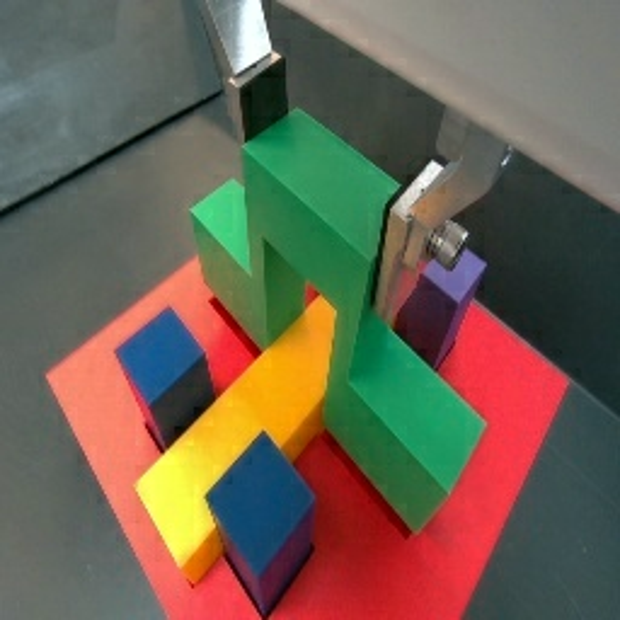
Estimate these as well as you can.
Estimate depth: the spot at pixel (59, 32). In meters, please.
I'd say 0.397 metres.

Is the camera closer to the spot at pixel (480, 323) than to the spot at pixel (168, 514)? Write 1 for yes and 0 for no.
0

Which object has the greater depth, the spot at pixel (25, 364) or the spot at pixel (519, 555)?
The spot at pixel (25, 364) sits farther back.

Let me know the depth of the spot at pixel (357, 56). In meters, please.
Roughly 0.348 metres from the viewpoint.

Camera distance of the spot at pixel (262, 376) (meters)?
Around 0.198 metres.

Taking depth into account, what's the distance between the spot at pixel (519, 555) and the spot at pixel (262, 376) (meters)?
0.186 metres or so.

